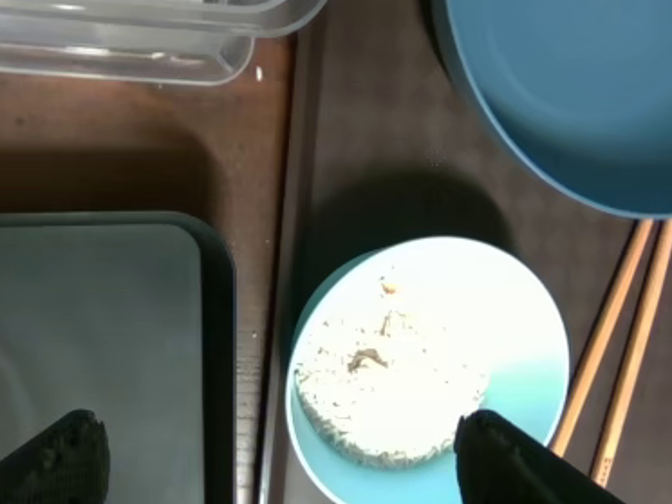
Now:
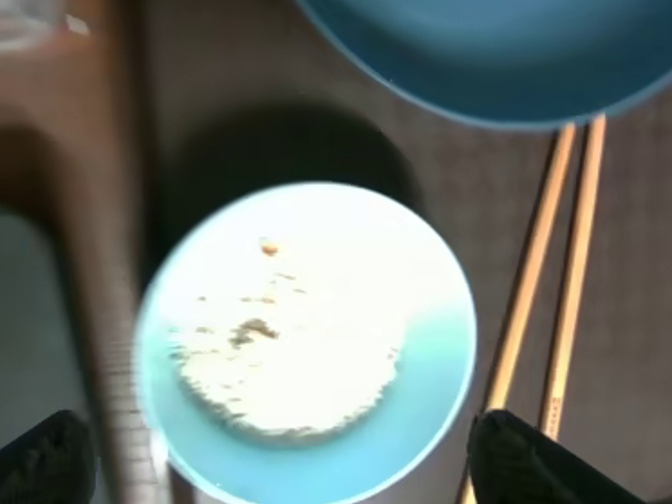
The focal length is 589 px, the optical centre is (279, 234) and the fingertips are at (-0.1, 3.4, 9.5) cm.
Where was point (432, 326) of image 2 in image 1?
[517, 373]
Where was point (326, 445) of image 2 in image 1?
[413, 470]
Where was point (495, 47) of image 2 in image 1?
[599, 144]
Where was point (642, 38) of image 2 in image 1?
out of view
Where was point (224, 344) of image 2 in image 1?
[342, 367]
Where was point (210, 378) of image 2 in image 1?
[325, 396]
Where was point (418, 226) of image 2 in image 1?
[528, 280]
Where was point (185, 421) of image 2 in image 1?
[303, 432]
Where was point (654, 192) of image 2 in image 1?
out of view
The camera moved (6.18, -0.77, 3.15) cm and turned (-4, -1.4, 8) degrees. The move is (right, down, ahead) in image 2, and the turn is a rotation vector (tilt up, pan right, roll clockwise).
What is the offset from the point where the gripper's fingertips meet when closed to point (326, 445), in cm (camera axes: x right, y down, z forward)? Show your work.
Same point in image 1: (413, 470)
Lens distortion: small
Corrected for the turn = (413, 470) rotated by (4, 1.4, -8) degrees = (453, 404)
Disparity in x = 453 - 326 = 127 px
Pixels from centre = 453 - 279 = 174 px
Depth = (focal length * move right - pixels from centre * move ahead) / disparity = (589 * 6.18 - 174 * 3.15) / 127 = (3640.02 - 548.1) / 127 = 3091.92 / 127 = 24.3 cm
Right of the camera = (x - centre x) * depth / focal length = (326 - 279) * 24.3 / 589 = 1.9 cm
Down from the camera = (y - centre y) * depth / focal length = (445 - 234) * 24.3 / 589 = 8.7 cm
From the fingertips = (right, down, depth) - fingertips = (1.9, 8.7, 24.3) - (-0.1, 3.4, 9.5) = (2.0, 5.3, 14.8) cm
Between the fingers? no
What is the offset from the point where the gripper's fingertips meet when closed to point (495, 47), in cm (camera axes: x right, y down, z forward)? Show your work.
Same point in image 1: (599, 144)
Lens distortion: small
Corrected for the turn = (599, 144) rotated by (4, 1.4, -8) degrees = (604, 54)
Disparity in x = 604 - 495 = 109 px
Pixels from centre = 604 - 279 = 325 px
Depth = (focal length * move right - pixels from centre * move ahead) / disparity = (589 * 6.18 - 325 * 3.15) / 109 = (3640.02 - 1023.75) / 109 = 2616.27 / 109 = 24.0 cm
Right of the camera = (x - centre x) * depth / focal length = (495 - 279) * 24.0 / 589 = 8.8 cm
Down from the camera = (y - centre y) * depth / focal length = (47 - 234) * 24.0 / 589 = -7.6 cm
From the fingertips = (right, down, depth) - fingertips = (8.8, -7.6, 24.0) - (-0.1, 3.4, 9.5) = (8.9, -11.0, 14.5) cm
Between the fingers? no
